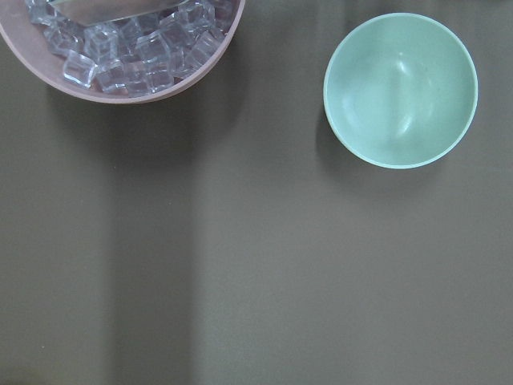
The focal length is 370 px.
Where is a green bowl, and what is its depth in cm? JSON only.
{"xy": [399, 89], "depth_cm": 37.5}
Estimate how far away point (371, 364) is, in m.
0.389
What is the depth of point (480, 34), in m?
0.380
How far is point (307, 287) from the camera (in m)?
0.386
